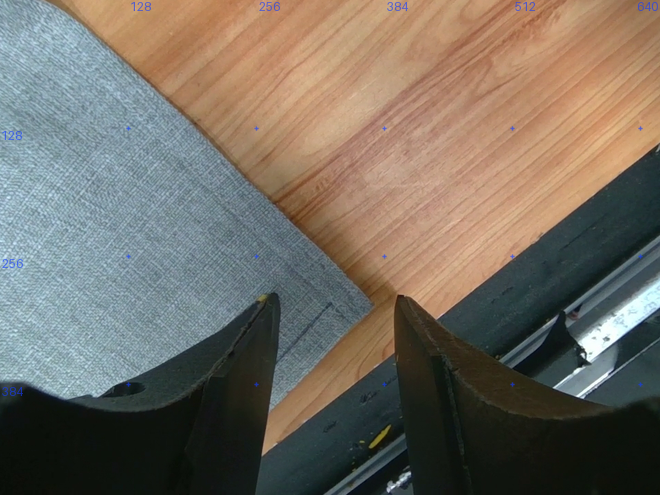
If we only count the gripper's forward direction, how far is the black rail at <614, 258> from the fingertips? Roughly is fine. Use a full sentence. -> Counting only the direction the gripper points, the black rail at <614, 258> is ahead of the jaw tips by 32 mm.
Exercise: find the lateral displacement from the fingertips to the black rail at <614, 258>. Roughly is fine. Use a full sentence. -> The horizontal offset in the image from the tool tip to the black rail at <614, 258> is 112 mm to the right.
